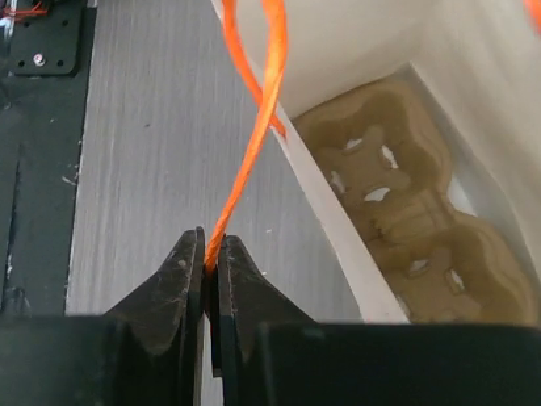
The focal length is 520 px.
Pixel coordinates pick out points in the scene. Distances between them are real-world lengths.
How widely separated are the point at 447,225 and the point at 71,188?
12.34 inches

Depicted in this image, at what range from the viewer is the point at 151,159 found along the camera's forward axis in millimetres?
447

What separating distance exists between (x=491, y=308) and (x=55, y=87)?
0.406m

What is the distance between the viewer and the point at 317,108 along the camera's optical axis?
1.256ft

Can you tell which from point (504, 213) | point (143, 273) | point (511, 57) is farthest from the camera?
point (143, 273)

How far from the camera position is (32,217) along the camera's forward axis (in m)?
0.451

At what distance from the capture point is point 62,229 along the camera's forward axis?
0.447 m

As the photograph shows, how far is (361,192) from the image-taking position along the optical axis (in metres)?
0.393

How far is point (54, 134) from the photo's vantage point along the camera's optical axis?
458mm

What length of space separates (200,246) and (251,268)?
2.7 centimetres

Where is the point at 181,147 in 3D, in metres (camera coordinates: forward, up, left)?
(0.445, 0.048, 0.078)

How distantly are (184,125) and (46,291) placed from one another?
7.51 inches

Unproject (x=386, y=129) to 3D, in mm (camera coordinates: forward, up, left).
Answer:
(398, 56, -87)

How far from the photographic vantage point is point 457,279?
14.84 inches

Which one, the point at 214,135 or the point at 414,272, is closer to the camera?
the point at 414,272

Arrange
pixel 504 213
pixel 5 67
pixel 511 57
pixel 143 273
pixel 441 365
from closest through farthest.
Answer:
pixel 441 365, pixel 511 57, pixel 504 213, pixel 143 273, pixel 5 67

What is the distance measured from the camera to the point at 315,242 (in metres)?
0.425

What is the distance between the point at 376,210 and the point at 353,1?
17.1cm

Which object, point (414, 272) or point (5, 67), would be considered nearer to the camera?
point (414, 272)

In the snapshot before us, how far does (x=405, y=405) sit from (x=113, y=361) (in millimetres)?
22

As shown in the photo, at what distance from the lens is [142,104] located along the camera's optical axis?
454mm

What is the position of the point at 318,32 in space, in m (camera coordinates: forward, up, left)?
(0.262, 0.087, -0.024)

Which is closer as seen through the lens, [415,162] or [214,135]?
[415,162]
